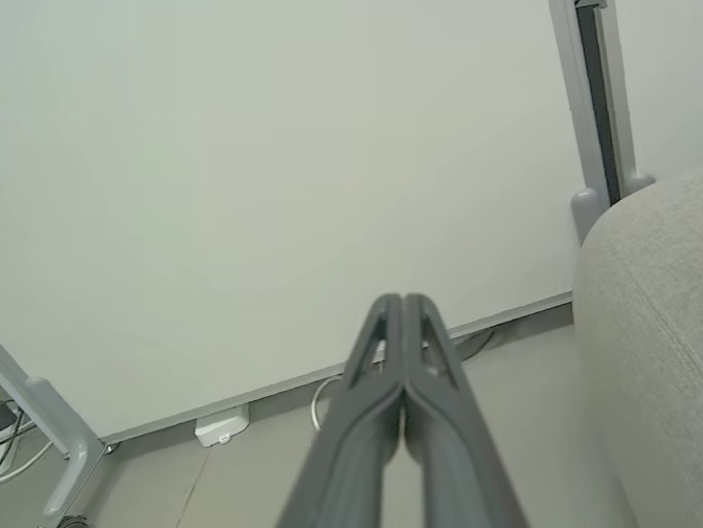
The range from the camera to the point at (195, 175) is 74 cm.
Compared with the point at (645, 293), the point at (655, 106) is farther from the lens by 31 cm.
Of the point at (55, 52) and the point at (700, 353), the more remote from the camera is the point at (55, 52).
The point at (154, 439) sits 106 cm from the camera.
